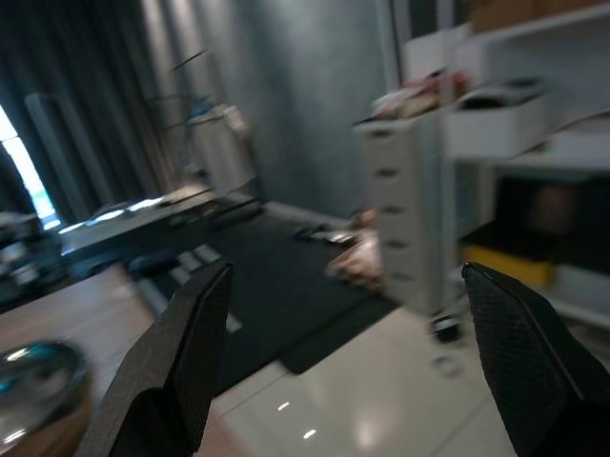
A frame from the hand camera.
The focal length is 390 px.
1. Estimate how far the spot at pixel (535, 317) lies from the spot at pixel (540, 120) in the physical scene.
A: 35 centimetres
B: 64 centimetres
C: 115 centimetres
C: 115 centimetres
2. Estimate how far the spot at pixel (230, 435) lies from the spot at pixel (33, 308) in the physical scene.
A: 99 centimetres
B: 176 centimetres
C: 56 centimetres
C: 56 centimetres
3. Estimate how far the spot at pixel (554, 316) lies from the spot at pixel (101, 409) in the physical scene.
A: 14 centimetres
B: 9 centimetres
B: 9 centimetres
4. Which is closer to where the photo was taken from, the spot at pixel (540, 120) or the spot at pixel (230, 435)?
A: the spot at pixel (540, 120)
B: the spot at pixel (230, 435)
B: the spot at pixel (230, 435)
